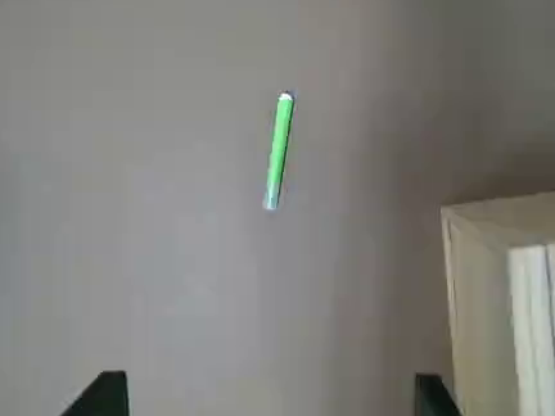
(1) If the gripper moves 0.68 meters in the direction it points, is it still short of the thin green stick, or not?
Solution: no
